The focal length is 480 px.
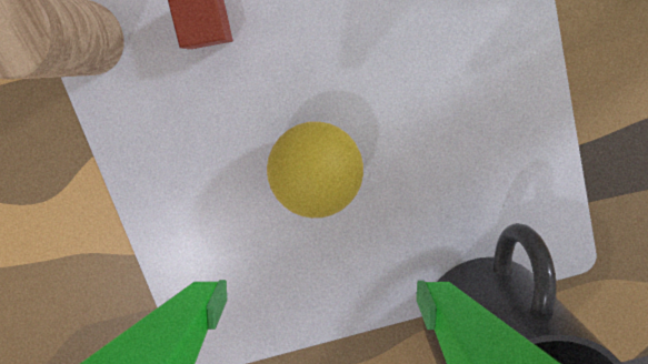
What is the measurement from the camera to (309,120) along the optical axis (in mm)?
280

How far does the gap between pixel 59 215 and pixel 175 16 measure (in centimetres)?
14.4

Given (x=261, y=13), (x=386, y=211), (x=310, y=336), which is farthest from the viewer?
(x=310, y=336)

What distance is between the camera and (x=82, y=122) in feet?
0.92

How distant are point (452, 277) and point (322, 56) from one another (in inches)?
6.04

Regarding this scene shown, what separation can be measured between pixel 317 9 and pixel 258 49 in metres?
0.04

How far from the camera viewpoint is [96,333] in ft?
1.03

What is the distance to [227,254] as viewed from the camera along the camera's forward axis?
0.30 m

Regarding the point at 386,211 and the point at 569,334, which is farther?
the point at 386,211

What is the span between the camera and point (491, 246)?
0.981 feet

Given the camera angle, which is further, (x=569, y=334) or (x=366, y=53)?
(x=366, y=53)

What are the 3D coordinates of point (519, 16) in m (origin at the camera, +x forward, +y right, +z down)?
(0.267, 0.109, -0.093)

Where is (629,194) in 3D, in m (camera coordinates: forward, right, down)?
(0.292, 0.188, 0.008)

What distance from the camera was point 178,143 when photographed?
283 mm

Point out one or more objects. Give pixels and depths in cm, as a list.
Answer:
- ball (315, 170): 23.4 cm
- mug (529, 321): 22.6 cm
- cube (200, 20): 24.4 cm
- cylinder (43, 33): 19.6 cm

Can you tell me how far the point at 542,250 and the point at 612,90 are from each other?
0.388 feet

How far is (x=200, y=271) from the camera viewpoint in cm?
30.2

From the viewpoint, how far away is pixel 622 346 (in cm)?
31.7
